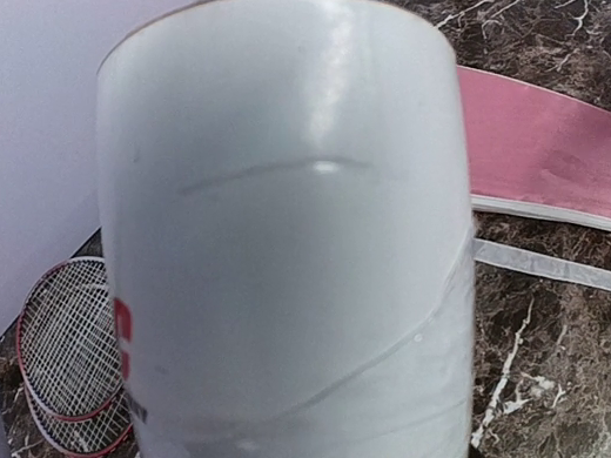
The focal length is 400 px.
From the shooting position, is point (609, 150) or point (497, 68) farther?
point (497, 68)

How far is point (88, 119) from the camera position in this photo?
46.9cm

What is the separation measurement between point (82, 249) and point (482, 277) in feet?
1.69

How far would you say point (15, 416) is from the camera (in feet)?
1.28

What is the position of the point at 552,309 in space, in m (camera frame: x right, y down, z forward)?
(0.197, 0.064, 0.276)

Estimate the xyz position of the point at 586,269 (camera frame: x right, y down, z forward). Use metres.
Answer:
(0.235, 0.034, 0.280)

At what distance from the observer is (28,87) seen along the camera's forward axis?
0.39 m

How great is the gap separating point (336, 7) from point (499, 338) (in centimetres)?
30.4

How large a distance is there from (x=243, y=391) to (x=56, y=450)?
0.47m

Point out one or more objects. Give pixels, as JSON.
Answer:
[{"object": "tube", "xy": [293, 249]}]

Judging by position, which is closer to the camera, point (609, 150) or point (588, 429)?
point (588, 429)

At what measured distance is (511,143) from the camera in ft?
1.20

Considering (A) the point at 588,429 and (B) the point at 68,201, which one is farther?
(B) the point at 68,201

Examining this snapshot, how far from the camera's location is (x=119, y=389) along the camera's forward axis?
359mm

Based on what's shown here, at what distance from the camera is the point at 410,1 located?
59.2 cm

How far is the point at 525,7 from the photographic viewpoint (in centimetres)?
49.5

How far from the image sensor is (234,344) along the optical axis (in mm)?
43

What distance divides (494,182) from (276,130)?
1.145 ft
